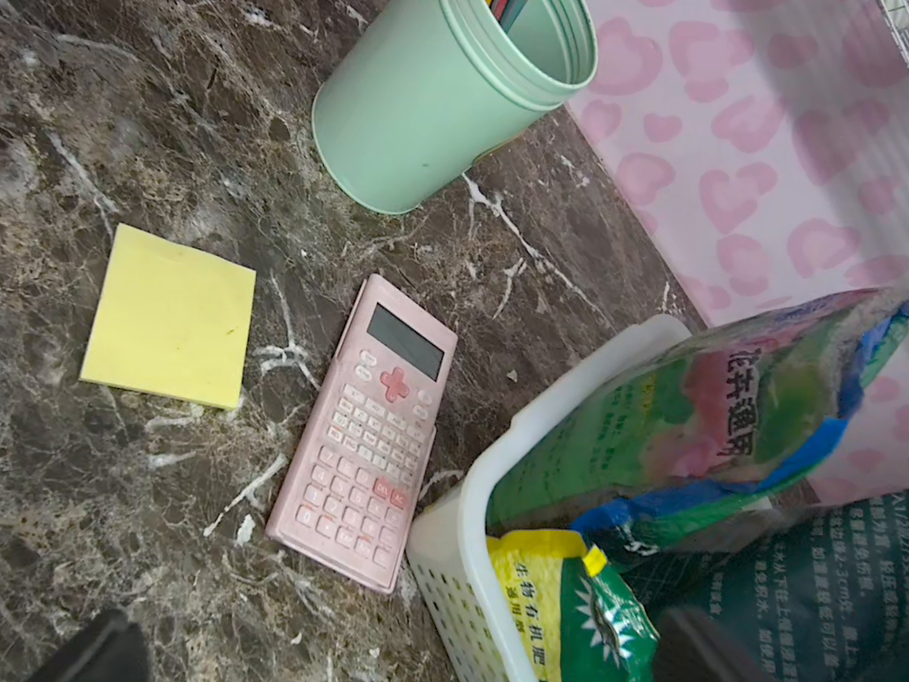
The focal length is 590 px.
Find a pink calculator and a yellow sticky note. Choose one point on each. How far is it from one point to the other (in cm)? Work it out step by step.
Pink calculator: pixel (340, 516), depth ≈ 32.0 cm
Yellow sticky note: pixel (169, 333), depth ≈ 30.2 cm
Offset across the image ≈ 12.7 cm
Depth offset = 32.0 − 30.2 = 1.8 cm
Distance = √(offset across the image² + depth offset²) = √(12.7² + 1.8²) = 12.8 cm
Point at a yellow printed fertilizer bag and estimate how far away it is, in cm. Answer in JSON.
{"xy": [587, 630], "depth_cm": 25.8}
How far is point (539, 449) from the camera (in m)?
0.319
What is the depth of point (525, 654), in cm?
25.4
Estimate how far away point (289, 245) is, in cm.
36.7
